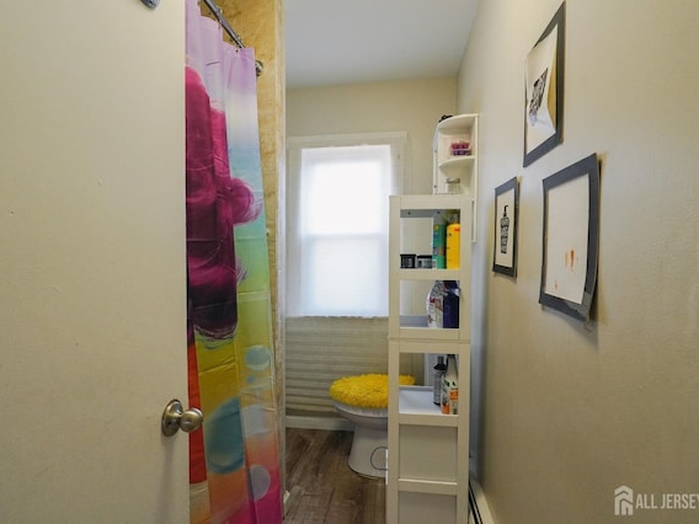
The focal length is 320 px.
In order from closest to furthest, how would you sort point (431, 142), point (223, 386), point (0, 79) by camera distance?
point (0, 79)
point (223, 386)
point (431, 142)

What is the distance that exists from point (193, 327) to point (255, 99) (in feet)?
2.89

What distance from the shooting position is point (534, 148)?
891 millimetres

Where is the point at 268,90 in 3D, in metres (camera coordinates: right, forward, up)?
(-0.36, 1.41, 0.76)

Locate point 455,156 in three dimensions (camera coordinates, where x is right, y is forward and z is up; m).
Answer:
(0.58, 1.72, 0.57)

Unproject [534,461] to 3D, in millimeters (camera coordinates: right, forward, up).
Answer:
(504, 860, -545)

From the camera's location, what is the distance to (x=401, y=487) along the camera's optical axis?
1.24m

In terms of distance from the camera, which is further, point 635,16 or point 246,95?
point 246,95

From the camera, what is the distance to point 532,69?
889 millimetres

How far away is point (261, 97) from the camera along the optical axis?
1.42 metres

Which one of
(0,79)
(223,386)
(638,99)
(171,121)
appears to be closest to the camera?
(0,79)

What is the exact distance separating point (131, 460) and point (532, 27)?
143cm

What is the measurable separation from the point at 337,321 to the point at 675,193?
2112 mm

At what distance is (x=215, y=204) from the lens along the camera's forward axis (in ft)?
3.31

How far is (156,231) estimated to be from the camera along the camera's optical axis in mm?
608

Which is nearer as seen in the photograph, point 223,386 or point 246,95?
point 223,386

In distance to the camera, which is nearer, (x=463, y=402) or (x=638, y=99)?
(x=638, y=99)

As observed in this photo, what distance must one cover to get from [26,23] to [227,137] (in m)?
0.74

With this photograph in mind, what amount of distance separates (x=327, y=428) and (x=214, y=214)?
1989mm

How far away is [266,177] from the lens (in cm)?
142

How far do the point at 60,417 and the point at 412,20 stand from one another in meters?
2.14

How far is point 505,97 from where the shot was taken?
1.17 meters

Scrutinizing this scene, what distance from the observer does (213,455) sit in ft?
3.19
